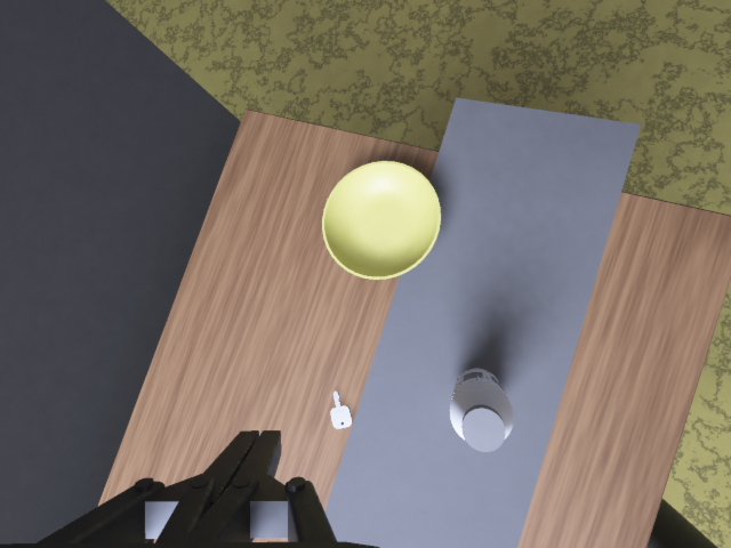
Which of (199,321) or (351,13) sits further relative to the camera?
(351,13)

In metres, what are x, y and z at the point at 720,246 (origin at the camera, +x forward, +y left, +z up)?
(0.382, -0.362, 0.029)

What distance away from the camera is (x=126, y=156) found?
49.4cm

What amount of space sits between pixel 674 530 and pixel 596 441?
16.35 inches

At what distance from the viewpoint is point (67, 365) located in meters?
0.510

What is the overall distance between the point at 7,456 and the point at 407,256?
563 millimetres

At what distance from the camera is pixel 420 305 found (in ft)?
1.488

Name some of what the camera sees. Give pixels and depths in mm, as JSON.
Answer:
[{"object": "bowl", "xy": [380, 220], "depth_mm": 477}, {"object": "key", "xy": [340, 413], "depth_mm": 460}, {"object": "bottle", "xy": [481, 417], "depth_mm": 269}]

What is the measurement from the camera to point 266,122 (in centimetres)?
54.9

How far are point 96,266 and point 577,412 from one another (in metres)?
0.616

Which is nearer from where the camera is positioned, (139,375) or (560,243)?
(560,243)

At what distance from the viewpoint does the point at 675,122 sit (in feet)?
4.018

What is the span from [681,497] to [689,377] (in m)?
1.083

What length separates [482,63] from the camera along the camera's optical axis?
4.673ft

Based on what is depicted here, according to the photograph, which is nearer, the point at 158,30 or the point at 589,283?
the point at 589,283

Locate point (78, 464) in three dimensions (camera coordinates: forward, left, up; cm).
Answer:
(57.5, 44.1, -29.2)

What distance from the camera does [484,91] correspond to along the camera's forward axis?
1.407 m

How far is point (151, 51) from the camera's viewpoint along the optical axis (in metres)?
0.481
